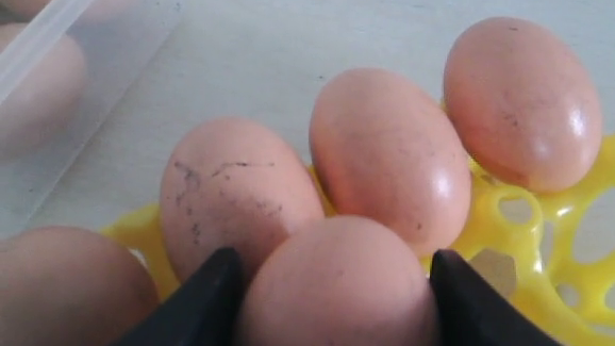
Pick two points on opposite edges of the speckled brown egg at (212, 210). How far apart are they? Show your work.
True span ≈ 3.9 cm
Edge pixels: (167, 249), (290, 146)
Span in the image = √((290 - 167)² + (249 - 146)²) = 160 px
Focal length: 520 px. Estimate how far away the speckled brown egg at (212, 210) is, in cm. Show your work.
Distance = focal length · true span / span in the image = 520 · 3.9 / 160 = 12.7 cm
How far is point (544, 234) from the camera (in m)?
0.161
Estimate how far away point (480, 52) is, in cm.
15.5
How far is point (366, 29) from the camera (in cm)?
24.7
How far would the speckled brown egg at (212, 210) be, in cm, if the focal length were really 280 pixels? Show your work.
Distance = focal length · true span / span in the image = 280 · 3.9 / 160 = 6.8 cm
